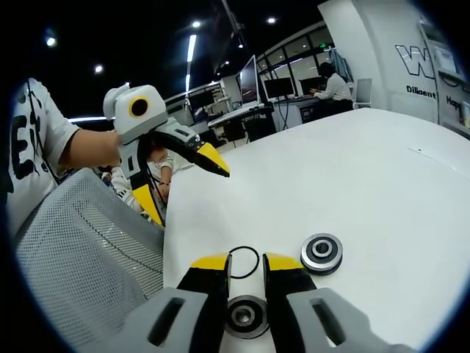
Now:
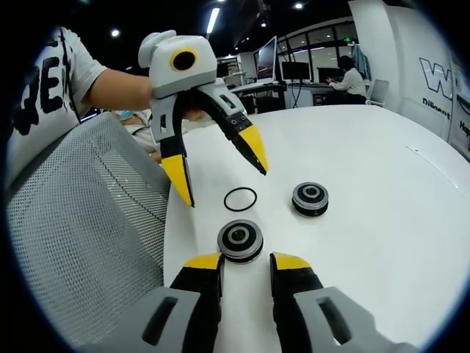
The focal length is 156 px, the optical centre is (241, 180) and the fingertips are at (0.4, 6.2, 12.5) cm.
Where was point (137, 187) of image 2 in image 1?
[131, 248]
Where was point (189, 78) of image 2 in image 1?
[146, 122]
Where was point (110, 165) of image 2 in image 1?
[100, 227]
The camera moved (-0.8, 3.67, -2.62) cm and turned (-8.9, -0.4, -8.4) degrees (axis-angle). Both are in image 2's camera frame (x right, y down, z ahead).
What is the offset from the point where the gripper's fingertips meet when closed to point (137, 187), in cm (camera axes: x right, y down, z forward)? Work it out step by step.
Match in image 1: (131, 248)
Lens distortion: too large to triangulate
Estimated depth ≈ 20.2 cm
Right of the camera ≈ -16.1 cm
Down from the camera ≈ 1.0 cm
Offset = (right, down, depth) - fingertips = (-16.1, 1.0, 20.2) - (0.4, 6.2, 12.5) = (-16.5, -5.2, 7.7) cm
If I closed now, would that point be between the fingertips? no
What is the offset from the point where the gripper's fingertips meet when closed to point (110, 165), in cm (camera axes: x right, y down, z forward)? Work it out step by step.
Match in image 1: (100, 227)
Lens distortion: too large to triangulate
Estimated depth ≈ 16.4 cm
Right of the camera ≈ -18.9 cm
Down from the camera ≈ -2.1 cm
Offset = (right, down, depth) - fingertips = (-18.9, -2.1, 16.4) - (0.4, 6.2, 12.5) = (-19.3, -8.3, 3.9) cm
If I closed now, would that point be between the fingertips? no
